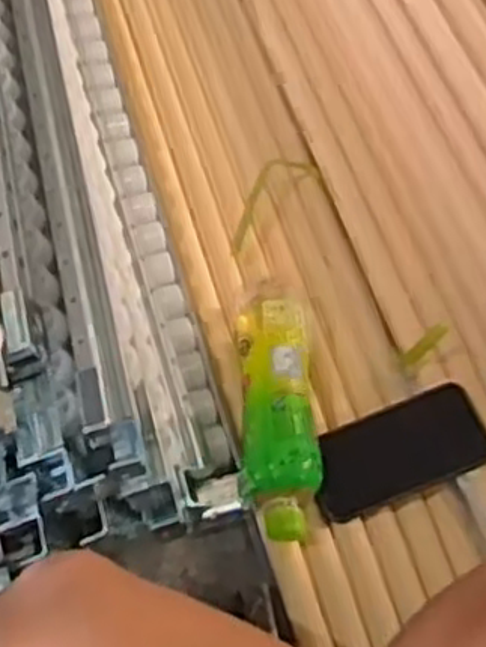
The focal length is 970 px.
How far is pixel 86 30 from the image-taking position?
105.9 cm

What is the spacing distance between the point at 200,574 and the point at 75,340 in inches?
8.93

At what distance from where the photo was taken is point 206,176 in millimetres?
984

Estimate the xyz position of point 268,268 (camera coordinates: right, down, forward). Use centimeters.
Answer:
(2.4, -5.4, 94.4)

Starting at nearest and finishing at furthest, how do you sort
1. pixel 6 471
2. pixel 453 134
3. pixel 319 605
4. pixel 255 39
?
pixel 6 471, pixel 319 605, pixel 453 134, pixel 255 39

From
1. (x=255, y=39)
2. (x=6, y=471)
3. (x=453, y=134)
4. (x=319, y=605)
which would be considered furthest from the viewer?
(x=255, y=39)

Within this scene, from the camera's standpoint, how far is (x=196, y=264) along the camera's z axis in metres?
0.937

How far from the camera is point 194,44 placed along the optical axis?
3.549 feet

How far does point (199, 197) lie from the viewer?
0.971 metres

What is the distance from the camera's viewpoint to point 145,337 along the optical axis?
0.792 m

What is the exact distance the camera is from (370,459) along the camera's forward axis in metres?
0.832

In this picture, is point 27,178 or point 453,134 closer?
point 27,178

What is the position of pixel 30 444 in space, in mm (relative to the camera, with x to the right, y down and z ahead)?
(-156, 88, 718)

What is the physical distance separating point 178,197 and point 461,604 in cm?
60.6

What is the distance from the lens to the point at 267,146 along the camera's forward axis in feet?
3.298

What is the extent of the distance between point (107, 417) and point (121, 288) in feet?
0.404

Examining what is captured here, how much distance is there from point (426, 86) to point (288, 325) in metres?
0.315

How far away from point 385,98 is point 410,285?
0.678 feet

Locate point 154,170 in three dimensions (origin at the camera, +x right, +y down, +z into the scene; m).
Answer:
(-0.091, -0.157, 0.980)

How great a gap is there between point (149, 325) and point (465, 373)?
0.919 ft

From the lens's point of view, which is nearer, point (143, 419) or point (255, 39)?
point (143, 419)

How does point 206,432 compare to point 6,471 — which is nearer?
point 6,471

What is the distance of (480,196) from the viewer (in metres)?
0.902
